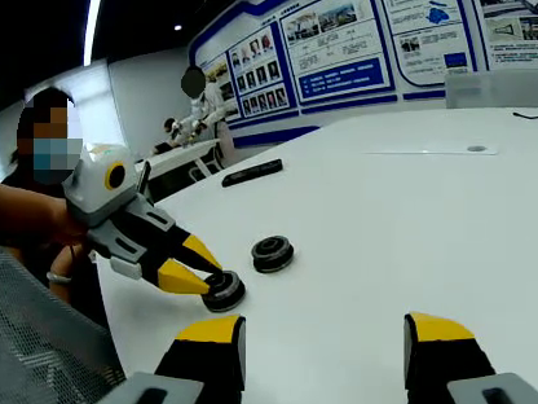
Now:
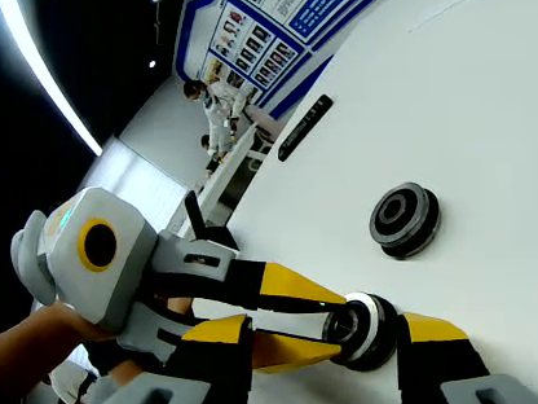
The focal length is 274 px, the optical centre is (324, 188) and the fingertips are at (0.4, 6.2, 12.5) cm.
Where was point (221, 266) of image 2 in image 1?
[167, 225]
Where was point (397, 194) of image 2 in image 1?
[276, 239]
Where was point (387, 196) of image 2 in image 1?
[271, 237]
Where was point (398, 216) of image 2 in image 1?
[269, 248]
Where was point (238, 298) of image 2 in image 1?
[171, 241]
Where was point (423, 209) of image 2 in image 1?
[283, 251]
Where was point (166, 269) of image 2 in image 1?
[133, 213]
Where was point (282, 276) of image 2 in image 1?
[196, 243]
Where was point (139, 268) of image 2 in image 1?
[120, 203]
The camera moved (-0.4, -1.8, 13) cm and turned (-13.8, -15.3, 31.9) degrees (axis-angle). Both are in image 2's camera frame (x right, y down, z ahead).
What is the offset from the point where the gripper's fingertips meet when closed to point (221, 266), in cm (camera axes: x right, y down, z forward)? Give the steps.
Same point in image 1: (167, 225)
Lens distortion: too large to triangulate
Estimated depth ≈ 14.6 cm
Right of the camera ≈ -5.9 cm
Down from the camera ≈ 4.5 cm
From the fingertips = (right, down, depth) − fingertips = (-5.9, 4.5, 14.6) − (0.4, 6.2, 12.5) = (-6.3, -1.7, 2.1) cm
Would closing now pinch that exact spot? no
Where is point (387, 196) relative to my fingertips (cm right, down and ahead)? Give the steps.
Same point in image 1: (271, 237)
Lens distortion: small
Without the rotation = (271, 237) rotated by (13.8, 15.3, -31.9) degrees = (357, 174)
Parallax in x = 357 − 387 = -30 px
Pixels from centre = 357 − 324 = 33 px
Depth = (focal length × move right − pixels from centre × move ahead) / parallax = (274 × (-0.4) − 33 × 13) / (-30) = (-109.6 − 429) / (-30) = -538.6 / (-30) = 18.0 cm
Right of the camera = (x − centre x) × depth / focal length = (387 − 324) × 18.0 / 274 = 4.1 cm
Down from the camera = (y − centre y) × depth / focal length = (196 − 188) × 18.0 / 274 = 0.5 cm
From the fingertips = (right, down, depth) − fingertips = (4.1, 0.5, 18.0) − (0.4, 6.2, 12.5) = (3.7, -5.7, 5.5) cm
Would closing now pinch that exact spot? no
